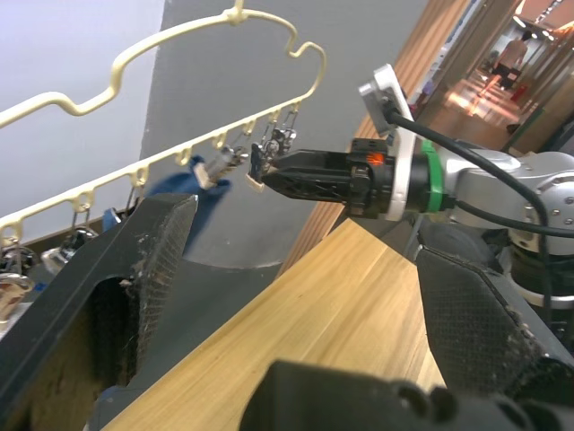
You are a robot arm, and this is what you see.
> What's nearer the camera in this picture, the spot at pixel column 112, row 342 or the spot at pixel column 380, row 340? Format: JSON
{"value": "spot at pixel column 112, row 342"}
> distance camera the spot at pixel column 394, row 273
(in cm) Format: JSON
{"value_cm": 61.5}
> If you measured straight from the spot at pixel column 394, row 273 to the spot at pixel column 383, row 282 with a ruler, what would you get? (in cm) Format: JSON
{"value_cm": 3.8}
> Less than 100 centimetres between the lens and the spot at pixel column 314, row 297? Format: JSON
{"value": true}
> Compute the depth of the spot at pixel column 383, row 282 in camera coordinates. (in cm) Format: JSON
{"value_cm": 59.0}
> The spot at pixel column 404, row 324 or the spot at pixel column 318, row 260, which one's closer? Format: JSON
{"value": "spot at pixel column 404, row 324"}
